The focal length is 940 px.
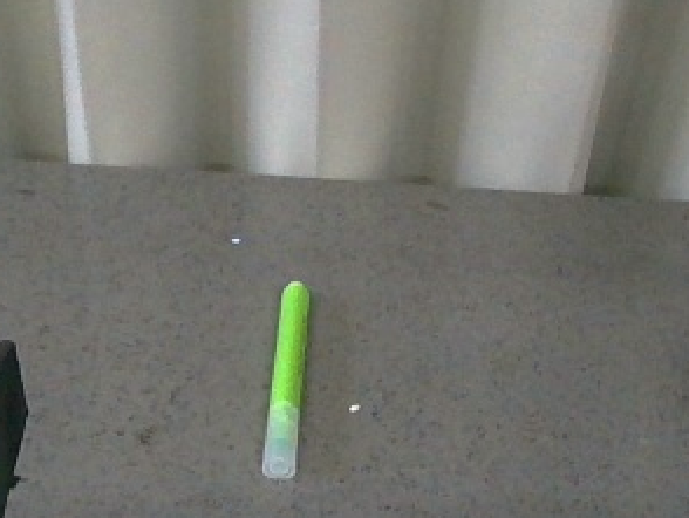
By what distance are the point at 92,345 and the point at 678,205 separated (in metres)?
0.418

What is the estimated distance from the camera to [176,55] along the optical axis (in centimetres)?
63.7

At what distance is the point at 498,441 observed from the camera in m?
0.473

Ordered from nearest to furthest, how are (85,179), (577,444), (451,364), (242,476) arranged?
(242,476) → (577,444) → (451,364) → (85,179)

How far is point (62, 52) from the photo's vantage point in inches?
24.35

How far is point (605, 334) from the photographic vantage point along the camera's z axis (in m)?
0.548

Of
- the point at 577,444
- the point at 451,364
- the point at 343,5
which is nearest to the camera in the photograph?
the point at 577,444

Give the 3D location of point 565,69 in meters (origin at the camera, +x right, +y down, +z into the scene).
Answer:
(0.147, -0.126, 0.619)

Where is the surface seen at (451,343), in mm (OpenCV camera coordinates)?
(59, 47, 531)

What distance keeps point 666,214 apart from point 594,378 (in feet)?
0.636

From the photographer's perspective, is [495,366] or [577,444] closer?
[577,444]

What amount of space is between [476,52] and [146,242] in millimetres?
257

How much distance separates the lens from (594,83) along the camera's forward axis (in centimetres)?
62.7

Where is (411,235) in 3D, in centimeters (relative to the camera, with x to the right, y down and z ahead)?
(4.4, -1.6, 61.9)

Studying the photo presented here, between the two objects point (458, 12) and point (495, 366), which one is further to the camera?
point (458, 12)

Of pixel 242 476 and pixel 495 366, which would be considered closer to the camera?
pixel 242 476

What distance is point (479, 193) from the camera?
2.190ft

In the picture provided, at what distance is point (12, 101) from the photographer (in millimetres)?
676

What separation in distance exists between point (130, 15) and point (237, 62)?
0.266ft

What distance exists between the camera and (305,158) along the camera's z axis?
2.160 ft

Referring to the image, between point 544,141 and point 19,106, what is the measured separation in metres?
0.383

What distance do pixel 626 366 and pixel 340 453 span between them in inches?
6.88

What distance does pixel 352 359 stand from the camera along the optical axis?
20.24 inches
